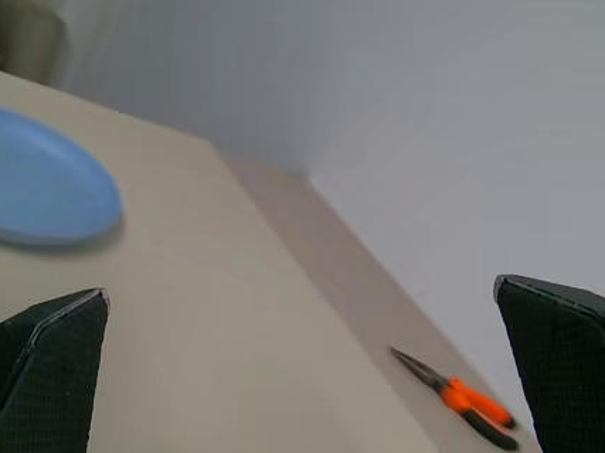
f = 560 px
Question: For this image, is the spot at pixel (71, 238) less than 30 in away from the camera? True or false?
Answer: true

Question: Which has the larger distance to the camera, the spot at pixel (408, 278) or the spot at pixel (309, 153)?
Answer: the spot at pixel (309, 153)

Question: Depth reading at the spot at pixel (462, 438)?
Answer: 20.3 in

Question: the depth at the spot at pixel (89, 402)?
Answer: 3.4 in

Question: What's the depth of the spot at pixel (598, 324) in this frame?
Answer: 3.1 in

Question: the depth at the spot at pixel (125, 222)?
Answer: 20.0 in

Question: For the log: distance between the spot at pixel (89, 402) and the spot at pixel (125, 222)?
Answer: 17.4 in

